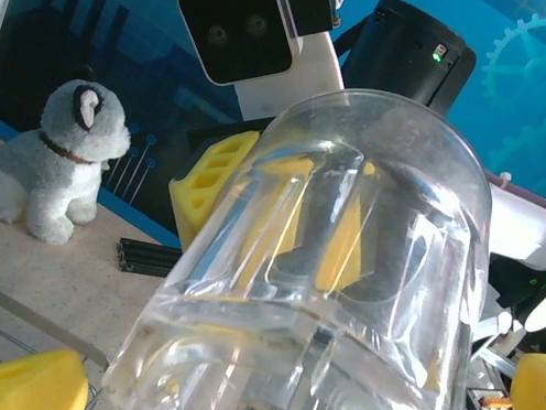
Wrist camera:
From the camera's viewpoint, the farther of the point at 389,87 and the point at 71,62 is the point at 71,62.
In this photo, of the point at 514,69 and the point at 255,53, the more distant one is the point at 514,69.
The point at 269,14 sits 170 millimeters from the camera.
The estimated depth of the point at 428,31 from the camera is 225 millimeters.
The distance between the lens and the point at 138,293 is 628 millimeters.
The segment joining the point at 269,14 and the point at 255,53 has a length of 17 millimeters.
